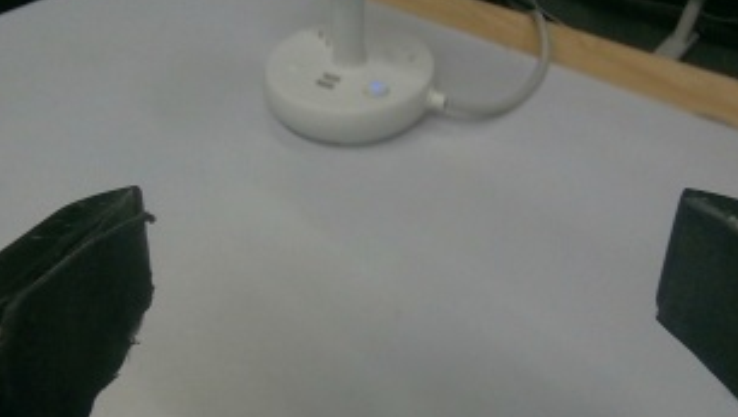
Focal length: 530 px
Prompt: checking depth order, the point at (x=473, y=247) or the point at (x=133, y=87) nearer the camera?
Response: Closer: the point at (x=473, y=247)

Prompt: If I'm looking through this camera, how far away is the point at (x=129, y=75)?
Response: 39.2cm from the camera.

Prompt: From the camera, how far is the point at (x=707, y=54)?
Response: Around 163.1cm.

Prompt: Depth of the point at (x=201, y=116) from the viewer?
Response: It's about 35.8cm away.

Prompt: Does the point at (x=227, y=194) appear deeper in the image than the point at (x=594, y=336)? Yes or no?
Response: Yes

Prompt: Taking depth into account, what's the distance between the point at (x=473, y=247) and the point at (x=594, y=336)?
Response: About 7.0cm, straight-line.

